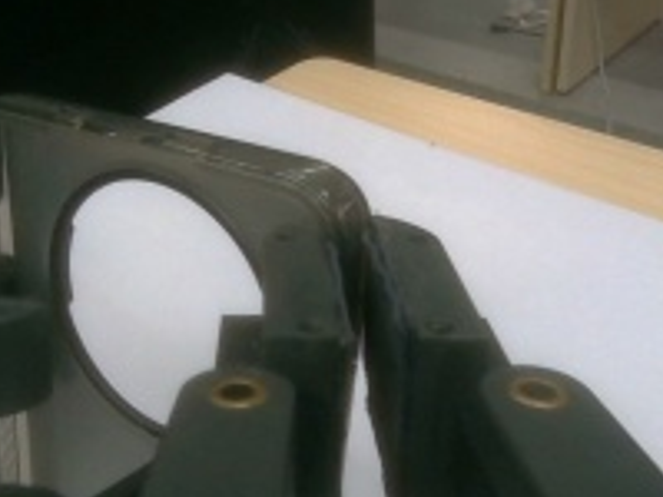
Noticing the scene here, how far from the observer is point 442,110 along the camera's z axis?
0.533 m

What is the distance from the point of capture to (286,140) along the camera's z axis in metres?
0.482

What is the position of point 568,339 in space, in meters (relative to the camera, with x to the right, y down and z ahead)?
(0.103, 0.040, 0.326)

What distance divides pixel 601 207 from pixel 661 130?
141.8 cm

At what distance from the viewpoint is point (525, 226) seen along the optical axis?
38.9 cm

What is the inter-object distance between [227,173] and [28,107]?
0.065 m

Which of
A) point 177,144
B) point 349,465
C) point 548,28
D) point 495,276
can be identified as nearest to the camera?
point 177,144

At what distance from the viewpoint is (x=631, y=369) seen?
0.310 meters

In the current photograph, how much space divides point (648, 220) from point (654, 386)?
0.368 ft

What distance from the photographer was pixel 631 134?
1654 millimetres

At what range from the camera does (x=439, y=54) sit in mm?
2059

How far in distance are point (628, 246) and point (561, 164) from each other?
111mm

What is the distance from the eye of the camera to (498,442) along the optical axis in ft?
0.210

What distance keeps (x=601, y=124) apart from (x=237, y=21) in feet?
2.825

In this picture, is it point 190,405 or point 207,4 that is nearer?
point 190,405

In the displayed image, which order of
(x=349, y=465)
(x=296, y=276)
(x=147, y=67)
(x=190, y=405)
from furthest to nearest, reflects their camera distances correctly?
(x=147, y=67) > (x=349, y=465) > (x=296, y=276) > (x=190, y=405)

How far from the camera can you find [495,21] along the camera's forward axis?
7.170ft

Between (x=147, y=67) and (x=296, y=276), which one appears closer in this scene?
(x=296, y=276)

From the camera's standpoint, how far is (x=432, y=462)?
0.078 meters

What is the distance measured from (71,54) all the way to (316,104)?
2.705 ft

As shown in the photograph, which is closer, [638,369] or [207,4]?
[638,369]

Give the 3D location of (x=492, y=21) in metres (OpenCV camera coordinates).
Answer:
(0.481, -0.686, 2.190)

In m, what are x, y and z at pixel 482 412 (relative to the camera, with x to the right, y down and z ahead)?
(0.014, 0.015, 0.068)
